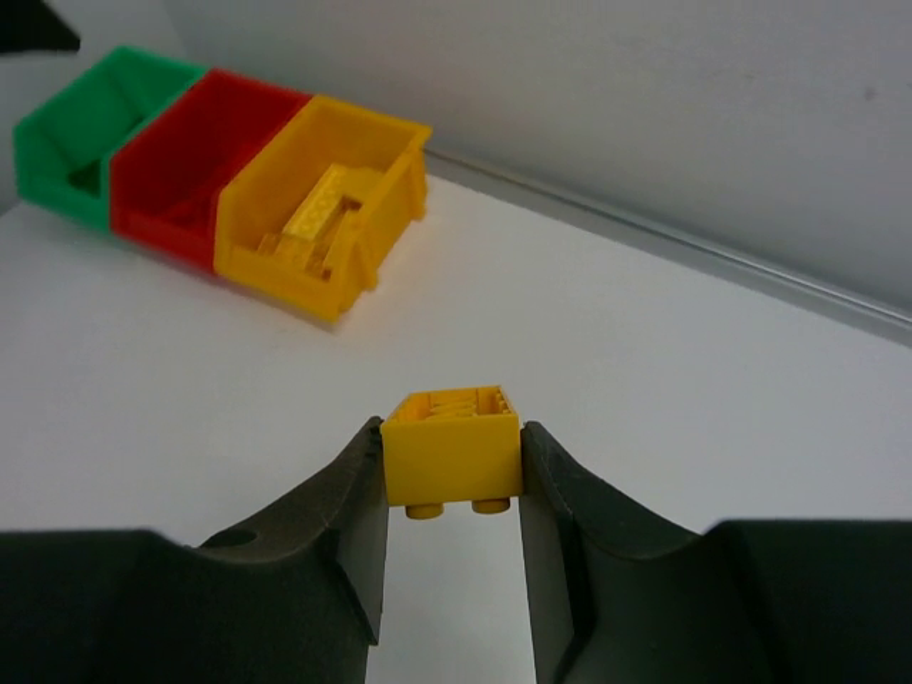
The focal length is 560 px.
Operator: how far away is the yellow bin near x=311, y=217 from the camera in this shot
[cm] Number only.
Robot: 50.7
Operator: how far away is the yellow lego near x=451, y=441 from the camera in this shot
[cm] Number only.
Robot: 12.7
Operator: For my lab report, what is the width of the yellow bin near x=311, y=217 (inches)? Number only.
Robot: 5.3
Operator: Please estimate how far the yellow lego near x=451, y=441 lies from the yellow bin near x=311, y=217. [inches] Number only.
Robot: 16.8
